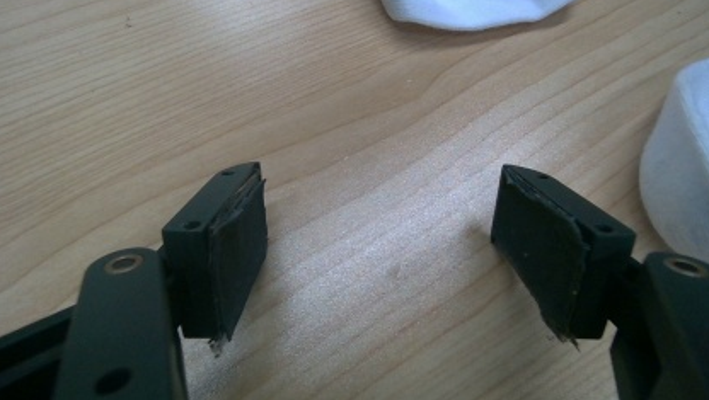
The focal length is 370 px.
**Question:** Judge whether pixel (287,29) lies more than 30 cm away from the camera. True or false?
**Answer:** False

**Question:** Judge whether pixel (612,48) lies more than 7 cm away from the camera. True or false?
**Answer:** True

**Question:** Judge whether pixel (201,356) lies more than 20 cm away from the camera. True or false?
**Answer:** False

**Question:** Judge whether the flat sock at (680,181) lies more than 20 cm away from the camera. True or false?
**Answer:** False

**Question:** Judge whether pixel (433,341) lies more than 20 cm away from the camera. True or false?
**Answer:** False

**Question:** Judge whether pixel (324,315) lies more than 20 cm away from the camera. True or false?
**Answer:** False

